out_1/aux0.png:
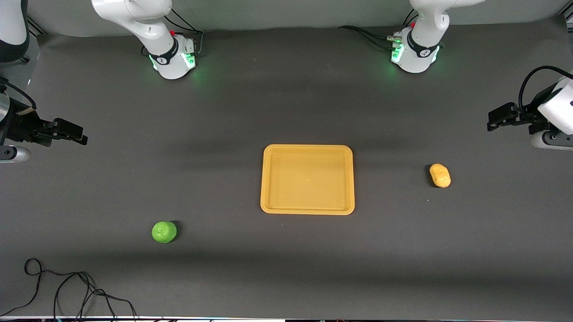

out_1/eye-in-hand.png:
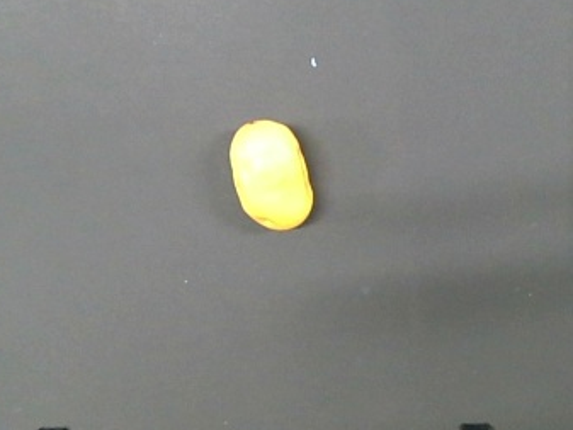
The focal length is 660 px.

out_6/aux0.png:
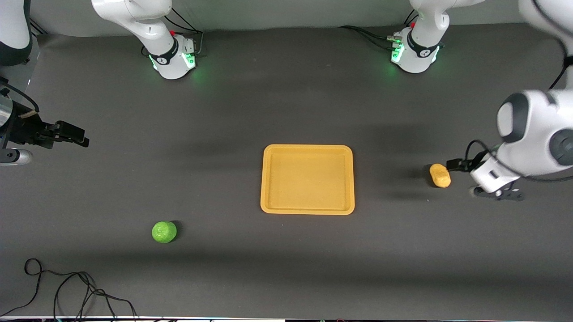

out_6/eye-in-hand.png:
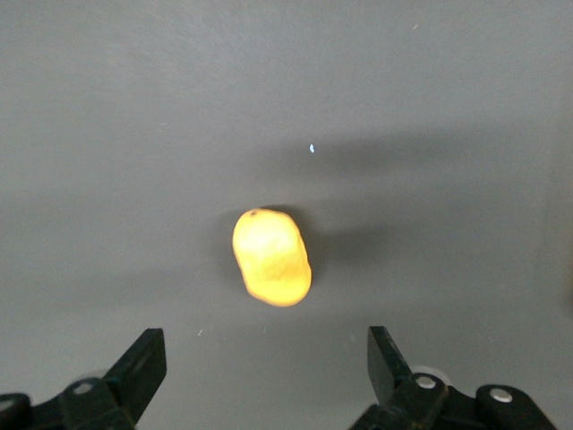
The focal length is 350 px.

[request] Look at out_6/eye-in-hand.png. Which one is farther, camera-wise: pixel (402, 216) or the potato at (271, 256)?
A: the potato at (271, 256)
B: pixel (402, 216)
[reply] B
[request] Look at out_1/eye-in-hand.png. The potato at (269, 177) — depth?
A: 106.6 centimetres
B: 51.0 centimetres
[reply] B
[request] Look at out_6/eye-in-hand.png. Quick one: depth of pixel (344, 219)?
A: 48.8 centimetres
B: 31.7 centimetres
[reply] B
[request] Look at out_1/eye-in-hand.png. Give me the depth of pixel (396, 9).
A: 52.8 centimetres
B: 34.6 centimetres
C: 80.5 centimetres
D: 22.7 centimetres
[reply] A
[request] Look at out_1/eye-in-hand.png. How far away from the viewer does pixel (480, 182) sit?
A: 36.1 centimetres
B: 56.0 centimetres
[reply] B
